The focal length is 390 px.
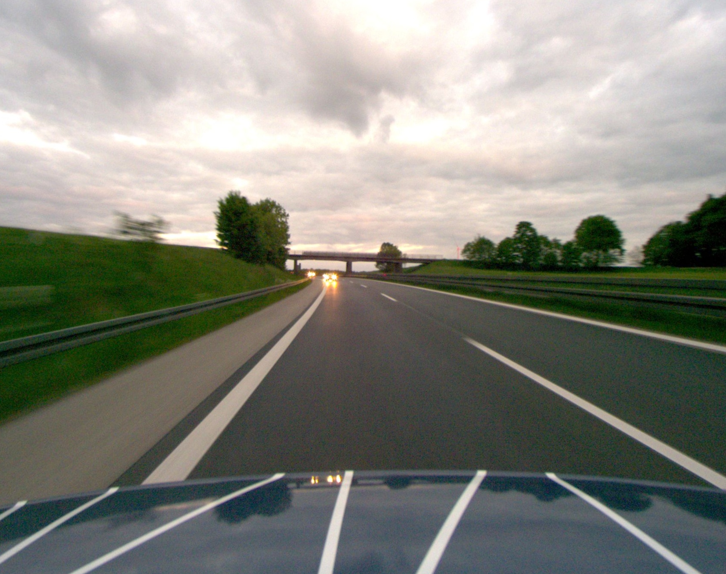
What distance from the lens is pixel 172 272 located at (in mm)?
19805

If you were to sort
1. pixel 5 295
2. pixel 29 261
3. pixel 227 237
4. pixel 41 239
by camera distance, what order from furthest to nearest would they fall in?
pixel 227 237 → pixel 41 239 → pixel 29 261 → pixel 5 295

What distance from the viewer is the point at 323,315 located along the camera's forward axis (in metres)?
15.0

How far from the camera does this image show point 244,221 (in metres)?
43.4

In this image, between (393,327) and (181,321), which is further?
(393,327)

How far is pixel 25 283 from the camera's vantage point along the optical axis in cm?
1009

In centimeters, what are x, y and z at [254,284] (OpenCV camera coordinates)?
(-870, -19, 3082)

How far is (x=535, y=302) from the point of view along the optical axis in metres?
16.5

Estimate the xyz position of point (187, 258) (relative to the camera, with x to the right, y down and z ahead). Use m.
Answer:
(-11.68, -1.88, 25.49)

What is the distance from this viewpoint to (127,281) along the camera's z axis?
14.4 m

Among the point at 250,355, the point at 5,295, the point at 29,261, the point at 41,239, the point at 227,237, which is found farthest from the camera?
the point at 227,237

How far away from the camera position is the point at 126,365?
6.89m

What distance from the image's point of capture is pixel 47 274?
11.4 metres

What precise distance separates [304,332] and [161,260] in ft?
45.9

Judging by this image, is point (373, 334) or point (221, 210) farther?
point (221, 210)

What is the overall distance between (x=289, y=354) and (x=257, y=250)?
38090 mm

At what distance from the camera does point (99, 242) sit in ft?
60.3

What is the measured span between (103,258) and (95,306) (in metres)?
5.12

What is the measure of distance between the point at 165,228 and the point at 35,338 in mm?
11100

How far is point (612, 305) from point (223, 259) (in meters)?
29.3

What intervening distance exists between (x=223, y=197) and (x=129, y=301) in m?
35.5

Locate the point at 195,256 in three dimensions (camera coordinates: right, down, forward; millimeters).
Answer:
(-12173, -2221, 27997)

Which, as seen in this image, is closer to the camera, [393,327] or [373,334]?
[373,334]
